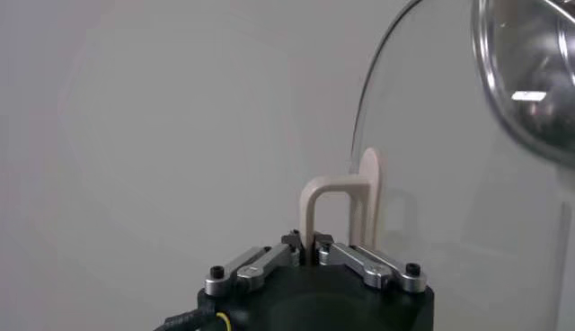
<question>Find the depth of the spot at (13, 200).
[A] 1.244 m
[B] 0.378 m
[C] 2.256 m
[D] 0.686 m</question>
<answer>D</answer>
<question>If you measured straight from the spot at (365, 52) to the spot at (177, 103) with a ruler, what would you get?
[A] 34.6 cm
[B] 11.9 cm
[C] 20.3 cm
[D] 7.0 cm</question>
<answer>A</answer>
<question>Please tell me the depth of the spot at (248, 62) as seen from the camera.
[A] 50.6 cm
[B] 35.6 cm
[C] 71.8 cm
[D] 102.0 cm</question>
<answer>A</answer>
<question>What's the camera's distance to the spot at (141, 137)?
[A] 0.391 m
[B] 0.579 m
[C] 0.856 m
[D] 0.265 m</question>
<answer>B</answer>
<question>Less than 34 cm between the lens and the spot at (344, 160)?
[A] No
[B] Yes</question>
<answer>A</answer>
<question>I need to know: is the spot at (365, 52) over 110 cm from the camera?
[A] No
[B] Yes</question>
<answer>A</answer>
